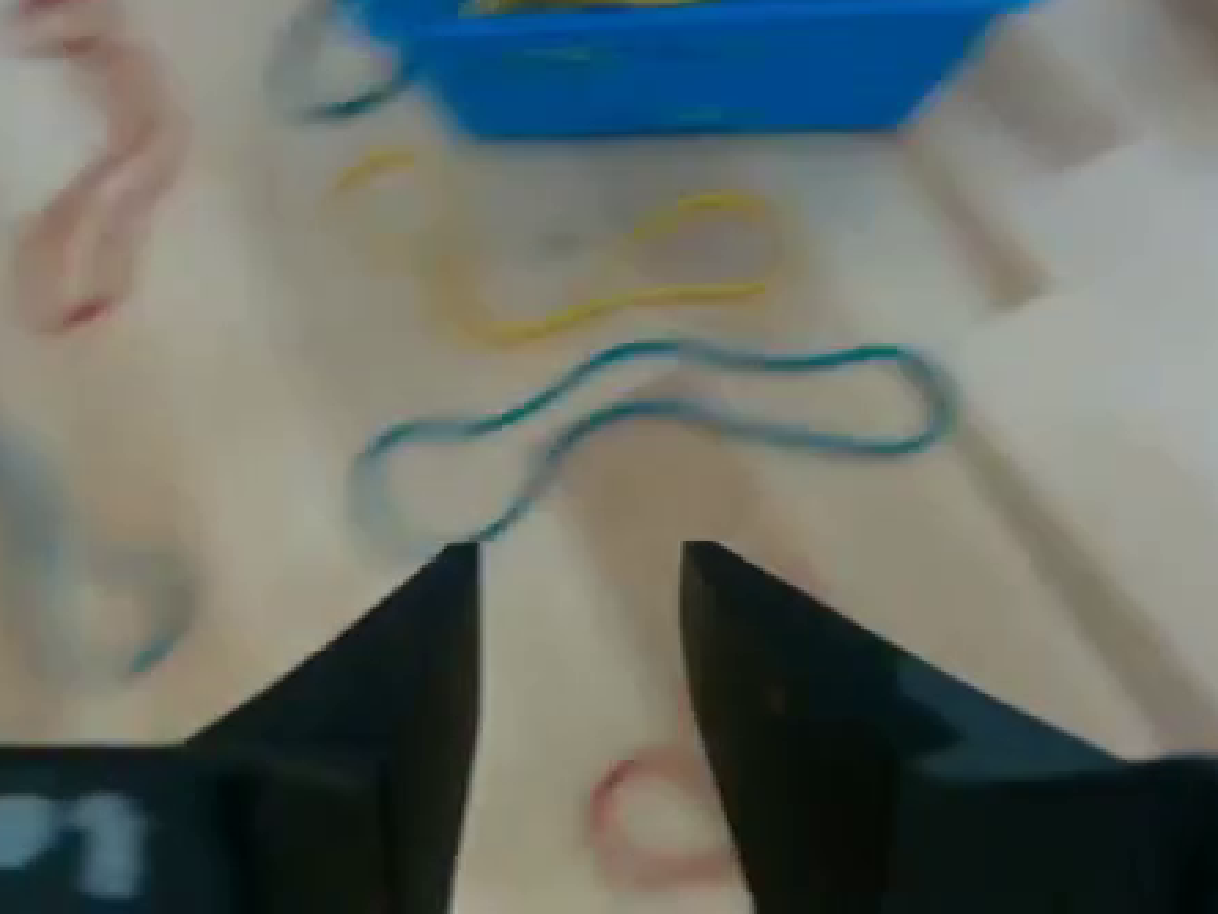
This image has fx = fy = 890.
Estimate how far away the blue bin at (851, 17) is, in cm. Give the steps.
Physical span ≈ 13.7 cm
Edges: (374, 31), (983, 31)
Span in pixels = 983 − 374 = 609 px
Distance from the camera = focal length × physical span ÷ span in pixels = 890 × 13.7 ÷ 609 = 20.0 cm
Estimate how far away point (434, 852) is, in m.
0.073
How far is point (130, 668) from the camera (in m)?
0.226
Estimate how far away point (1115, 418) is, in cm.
20.7
